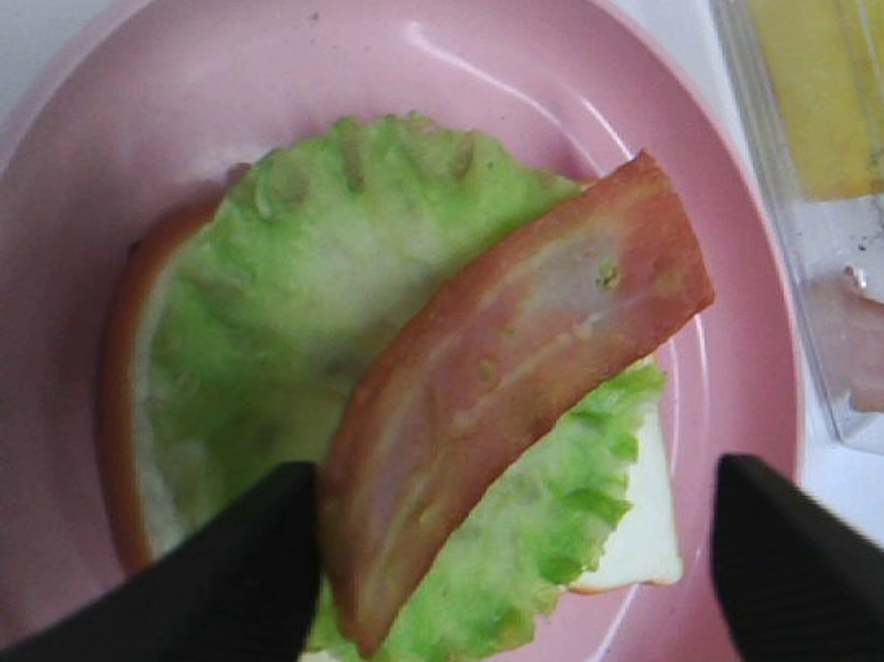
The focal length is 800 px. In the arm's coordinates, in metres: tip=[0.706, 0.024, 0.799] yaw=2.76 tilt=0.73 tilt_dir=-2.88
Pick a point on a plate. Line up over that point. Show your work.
Plate: at (231, 57)
Going straight down, the gripper lands at: (440, 492)
Error right in the image ≈ -0.025 m
Error up in the image ≈ 0.083 m
Image right, in the arm's axes = (cos(yaw), sin(yaw)) = (cos(2.76), sin(2.76)) = (-0.928, 0.372)
Image up, in the arm's axes = (-sin(yaw), cos(yaw)) = (-0.372, -0.928)
Move = error right * image right + error up * image up = -0.025 * (-0.928, 0.372) + 0.083 * (-0.372, -0.928) = (-0.008, -0.086) m
Goal = tip + move = (0.706, 0.024) + (-0.008, -0.086) = (0.698, -0.062) m
Distance to move = sqrt((-0.008)^2 + (-0.086)^2) = 0.086 m
Already lined up (within 0.02 m)? 0.086 >= 0.02, so no
